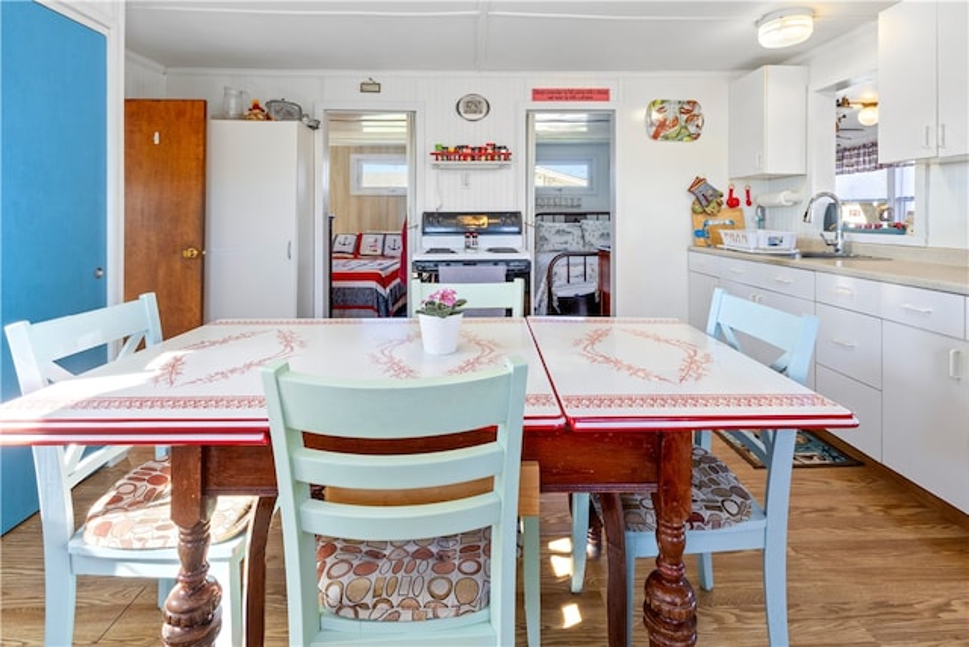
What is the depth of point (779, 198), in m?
4.37
